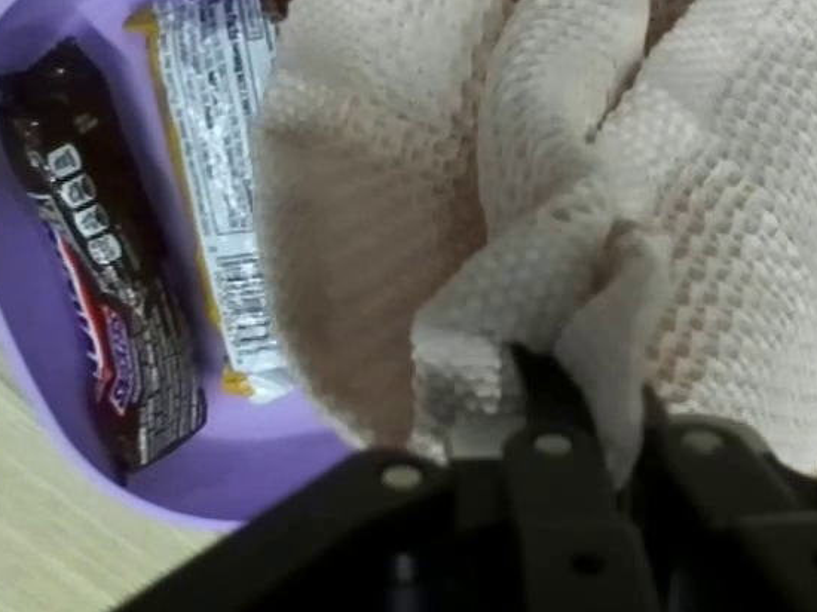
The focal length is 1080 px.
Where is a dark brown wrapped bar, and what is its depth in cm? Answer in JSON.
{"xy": [107, 263], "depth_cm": 28.6}
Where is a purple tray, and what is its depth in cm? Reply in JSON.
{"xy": [248, 464], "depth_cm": 34.8}
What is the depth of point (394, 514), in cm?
11.5
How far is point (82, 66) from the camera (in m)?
0.282
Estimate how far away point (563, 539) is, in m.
0.100
